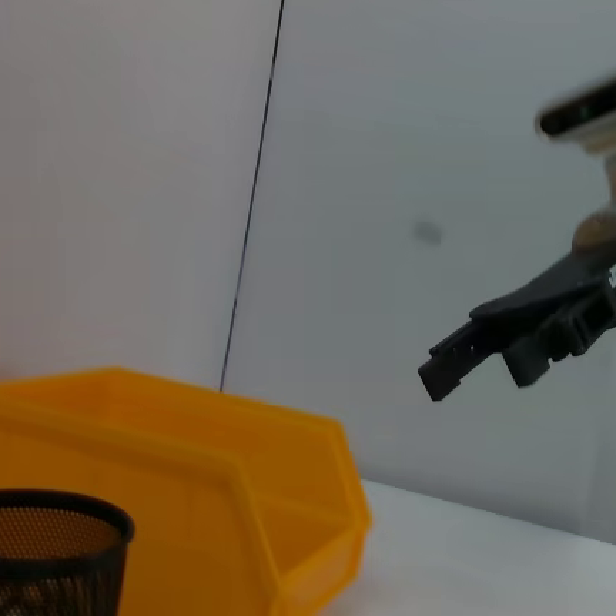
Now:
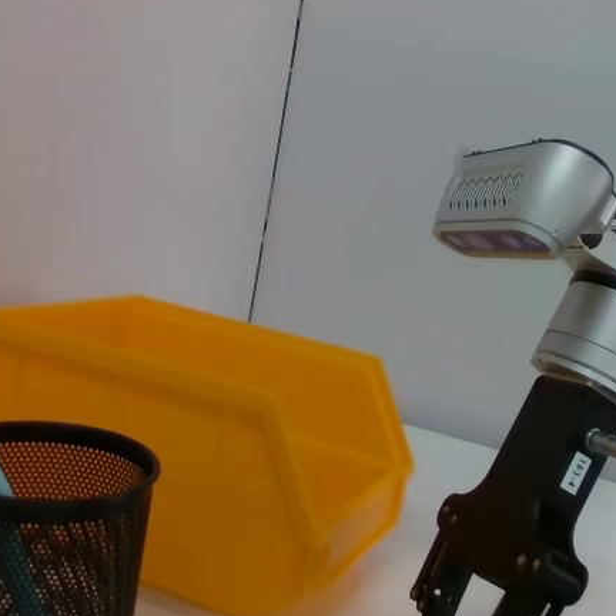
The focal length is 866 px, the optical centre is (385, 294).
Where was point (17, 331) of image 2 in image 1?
[4, 405]
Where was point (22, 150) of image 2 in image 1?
[7, 236]
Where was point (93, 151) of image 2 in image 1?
[73, 233]
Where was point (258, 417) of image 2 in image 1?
[224, 480]
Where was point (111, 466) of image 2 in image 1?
[91, 528]
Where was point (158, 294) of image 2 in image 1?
[133, 362]
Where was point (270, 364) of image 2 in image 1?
[237, 429]
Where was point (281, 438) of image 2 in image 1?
[245, 499]
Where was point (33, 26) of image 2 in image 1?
[19, 124]
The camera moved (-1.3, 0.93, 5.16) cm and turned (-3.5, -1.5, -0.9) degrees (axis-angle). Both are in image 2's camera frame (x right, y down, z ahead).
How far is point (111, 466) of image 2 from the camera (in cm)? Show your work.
Same point in image 1: (91, 528)
Lens distortion: small
Without the rotation = (91, 528) rotated by (3.5, 1.5, 0.9) degrees = (117, 466)
Disparity in x = 117 - 111 = 6 px, too small to triangulate
Estimated depth ≈ 36.2 cm
